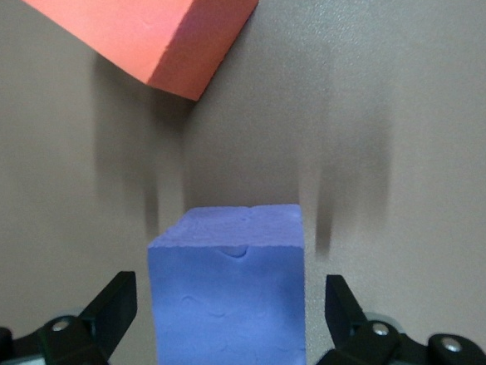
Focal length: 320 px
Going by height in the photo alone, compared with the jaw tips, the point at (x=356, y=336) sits lower.
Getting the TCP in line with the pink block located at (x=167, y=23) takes 1.8 cm to the left and 11.5 cm up.
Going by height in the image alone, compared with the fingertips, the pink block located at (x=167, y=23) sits higher.
